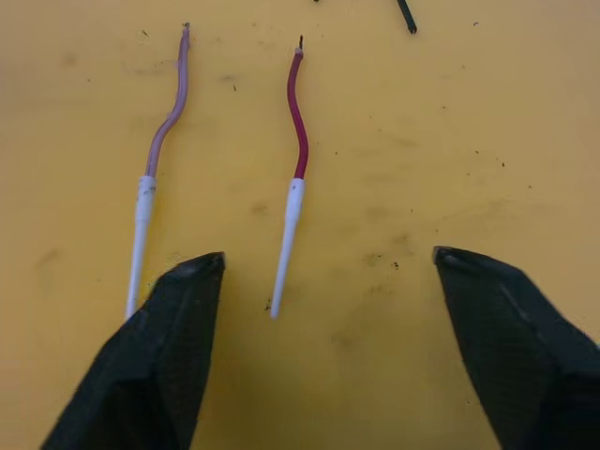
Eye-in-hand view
When you look at this picture and think about how far things are from the camera, which would you say is nearer, the surface at (235,187) or the surface at (297,344)? the surface at (297,344)
The surface at (546,322) and the surface at (205,245): distance? Answer in inches. A rough figure will do. Write numbers in words. three inches
Estimate the true distance between the surface at (52,292) and the candles at (295,179). Answer in inches. A rough figure will do. Write numbers in words. three inches
